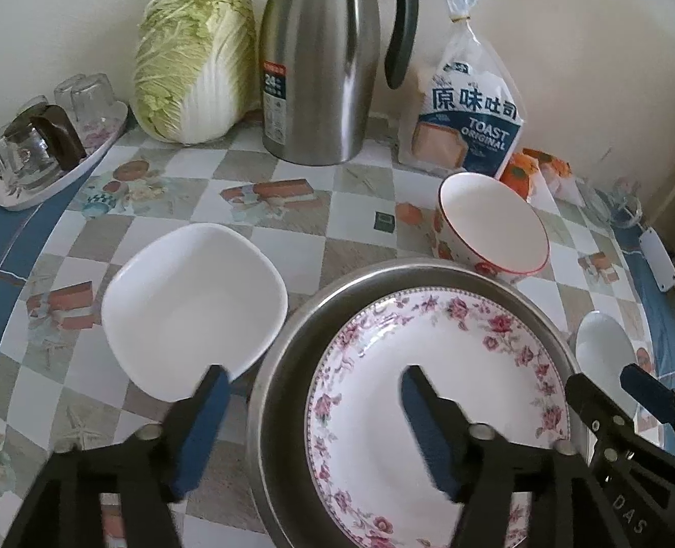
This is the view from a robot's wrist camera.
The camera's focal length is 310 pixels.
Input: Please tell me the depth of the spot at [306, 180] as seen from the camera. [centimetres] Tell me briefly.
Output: Relative to the camera, the spot at [306, 180] sits at a depth of 32.5 centimeters.
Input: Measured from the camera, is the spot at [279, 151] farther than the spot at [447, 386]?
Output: yes
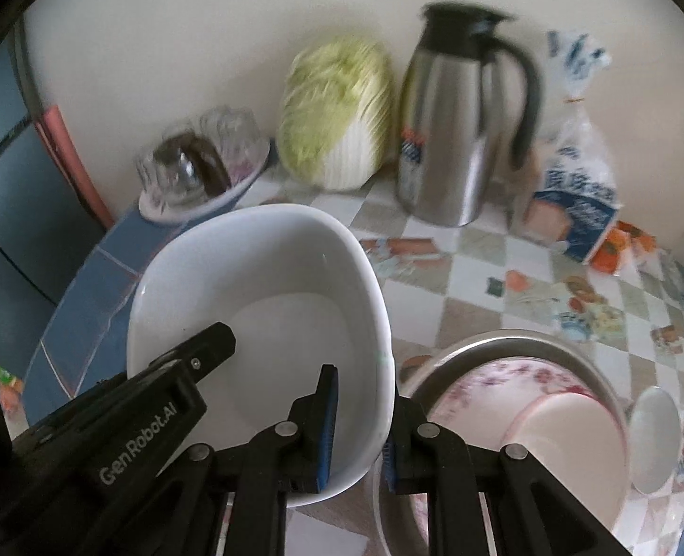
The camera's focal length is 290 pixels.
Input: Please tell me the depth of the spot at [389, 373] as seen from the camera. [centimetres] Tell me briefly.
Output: Relative to the camera, the spot at [389, 373] sits at a depth of 8.2 centimeters.
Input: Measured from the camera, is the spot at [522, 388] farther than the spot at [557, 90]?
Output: no
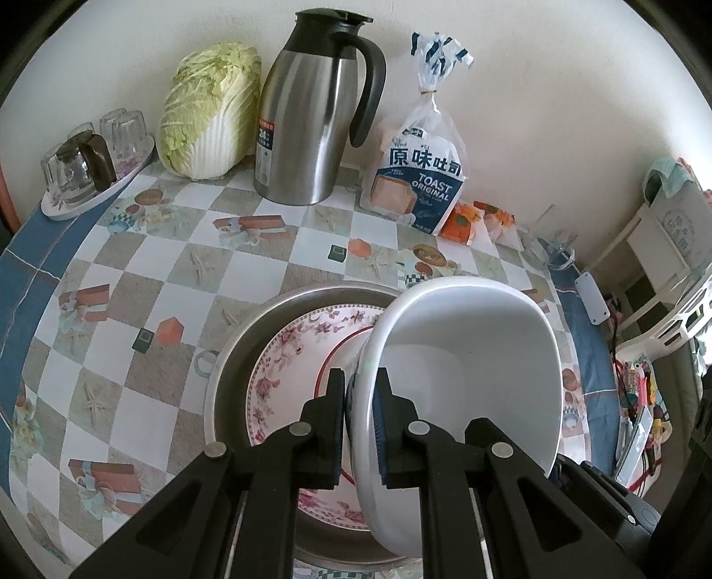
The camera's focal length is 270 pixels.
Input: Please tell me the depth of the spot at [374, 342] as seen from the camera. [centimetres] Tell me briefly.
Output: Relative to the camera, the spot at [374, 342] sits at a depth of 9.1 centimeters.
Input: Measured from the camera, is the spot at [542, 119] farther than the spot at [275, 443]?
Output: yes
